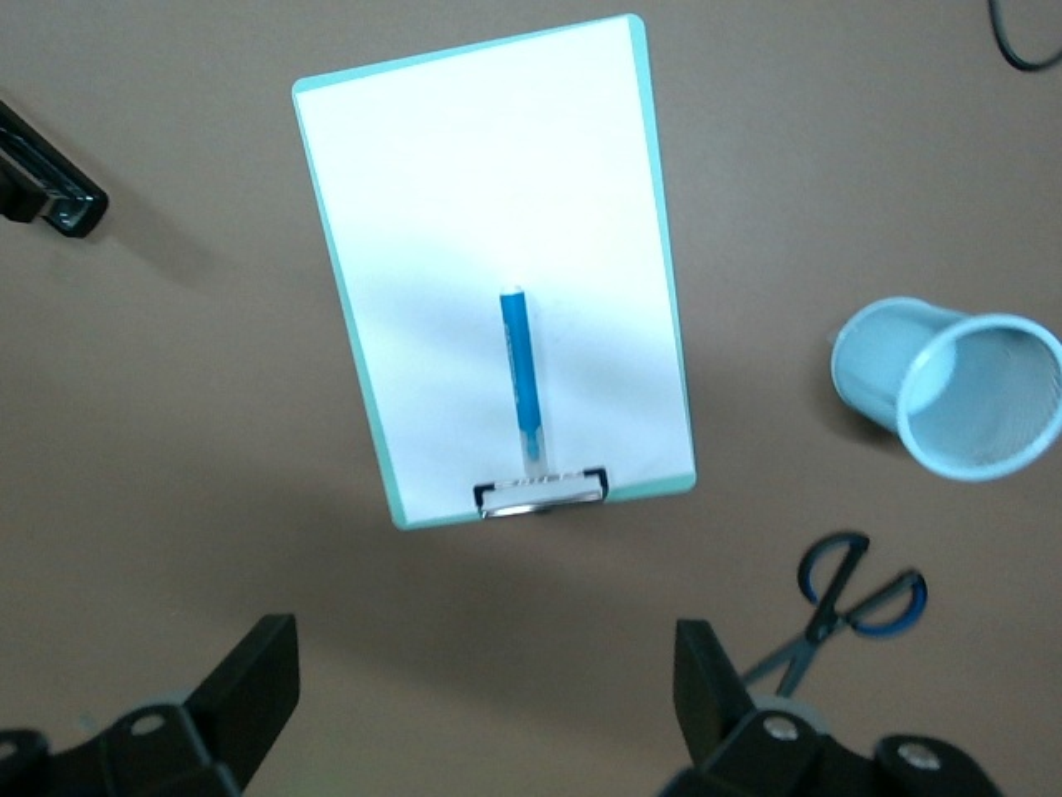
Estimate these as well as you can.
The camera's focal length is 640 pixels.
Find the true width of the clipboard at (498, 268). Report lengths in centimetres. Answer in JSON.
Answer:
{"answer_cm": 22.2}
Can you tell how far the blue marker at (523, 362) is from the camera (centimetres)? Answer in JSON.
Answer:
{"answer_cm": 42.8}
